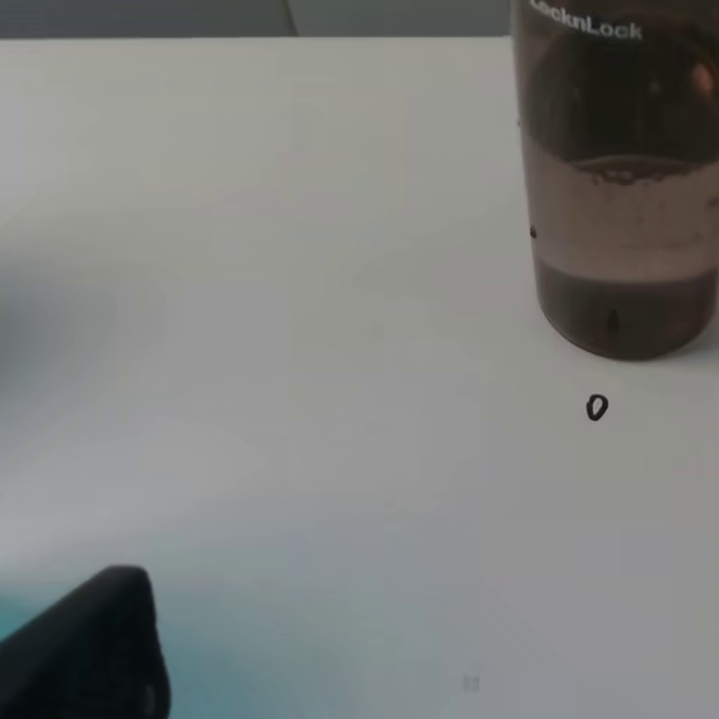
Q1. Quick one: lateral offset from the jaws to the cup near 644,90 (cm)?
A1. right by 4.3 cm

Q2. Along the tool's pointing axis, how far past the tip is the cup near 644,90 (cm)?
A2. about 14.3 cm

